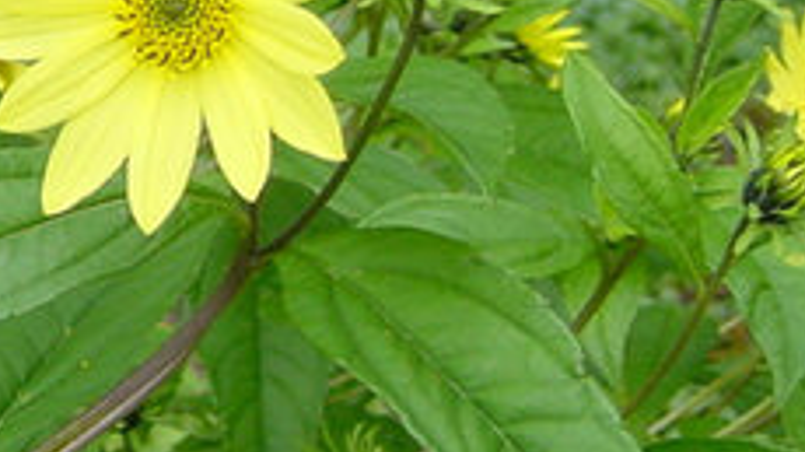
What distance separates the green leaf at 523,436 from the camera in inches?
17.3
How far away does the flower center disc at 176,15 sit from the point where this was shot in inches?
18.1
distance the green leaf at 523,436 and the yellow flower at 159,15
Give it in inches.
3.3
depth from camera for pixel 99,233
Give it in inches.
18.3
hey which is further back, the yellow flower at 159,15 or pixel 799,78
pixel 799,78
